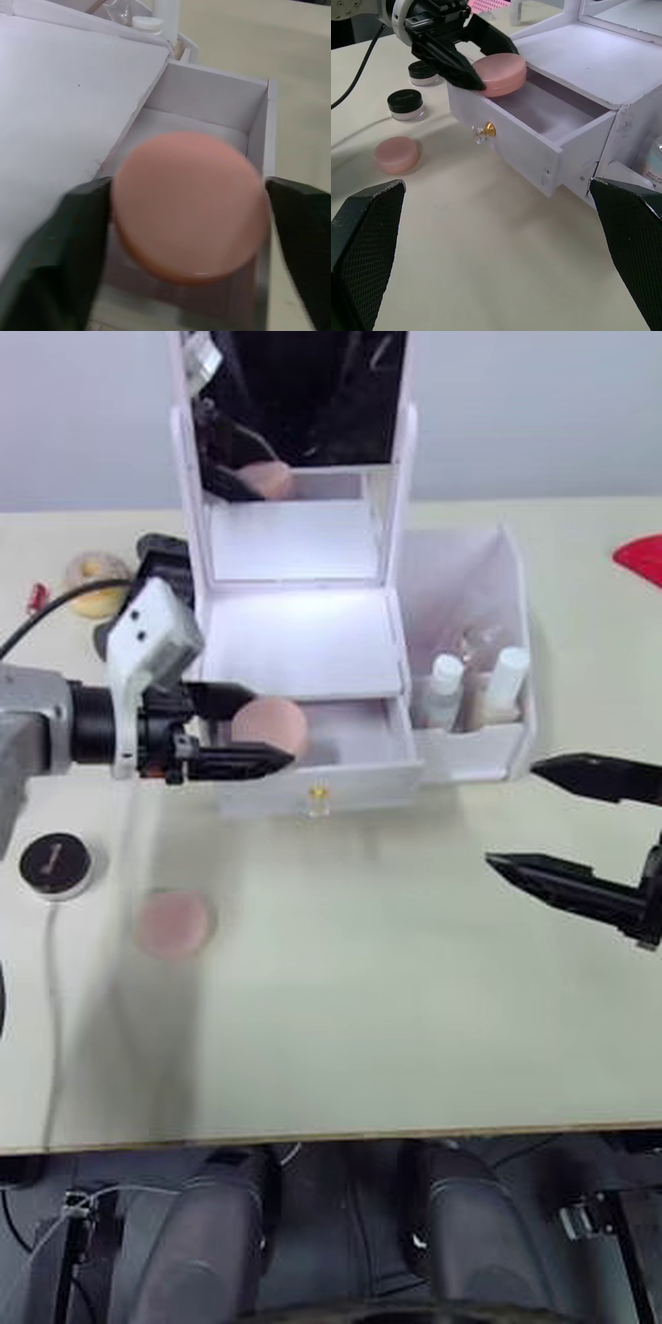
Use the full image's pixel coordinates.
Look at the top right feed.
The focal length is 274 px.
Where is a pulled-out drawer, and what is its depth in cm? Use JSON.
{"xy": [529, 141], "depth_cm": 20.2}
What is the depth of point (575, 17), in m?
0.341
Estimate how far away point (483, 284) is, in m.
0.237
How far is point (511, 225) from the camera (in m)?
0.280
